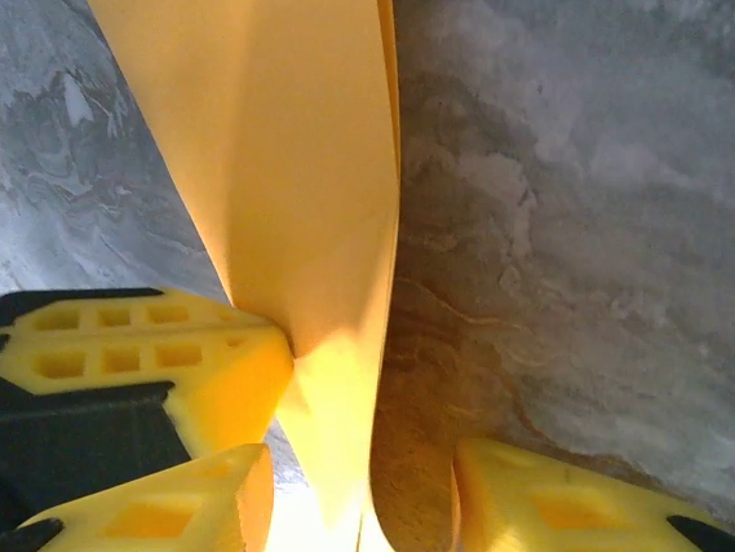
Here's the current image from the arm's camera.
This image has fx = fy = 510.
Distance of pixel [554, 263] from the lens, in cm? 8.0 centimetres
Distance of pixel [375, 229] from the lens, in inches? 4.0 inches
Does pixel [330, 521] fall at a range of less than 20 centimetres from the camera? yes
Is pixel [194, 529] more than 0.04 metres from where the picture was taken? yes
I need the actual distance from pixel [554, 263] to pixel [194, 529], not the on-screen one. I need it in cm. 6.4 centimetres
